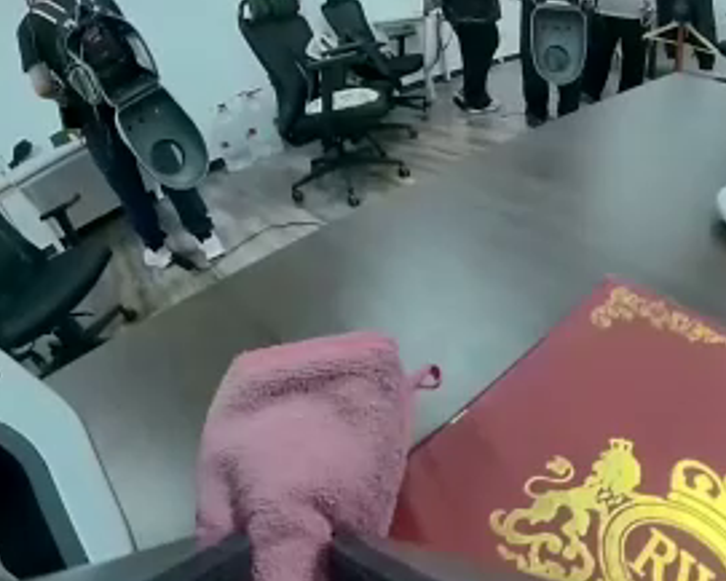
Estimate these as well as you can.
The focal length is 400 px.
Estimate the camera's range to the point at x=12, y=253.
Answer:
1.222 meters
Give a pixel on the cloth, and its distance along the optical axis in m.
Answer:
x=306, y=432, 0.116 meters
